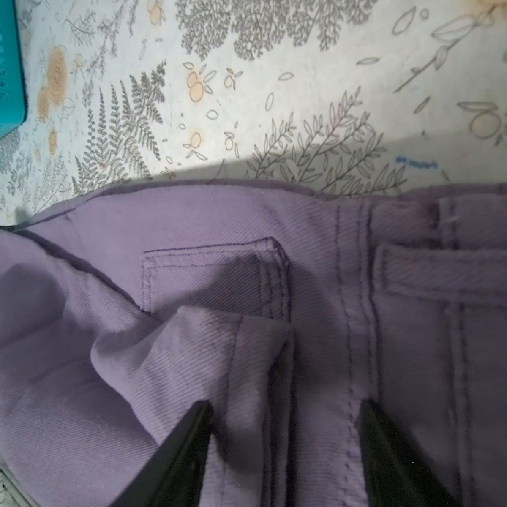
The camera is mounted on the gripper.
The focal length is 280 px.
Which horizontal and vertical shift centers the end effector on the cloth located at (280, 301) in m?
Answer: 0.002 metres left / 0.017 metres up.
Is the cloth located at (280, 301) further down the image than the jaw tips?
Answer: No.
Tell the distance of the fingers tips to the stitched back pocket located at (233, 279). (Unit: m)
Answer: 0.062 metres.
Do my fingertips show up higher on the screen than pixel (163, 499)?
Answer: Yes.
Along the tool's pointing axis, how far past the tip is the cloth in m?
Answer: 0.036 metres.
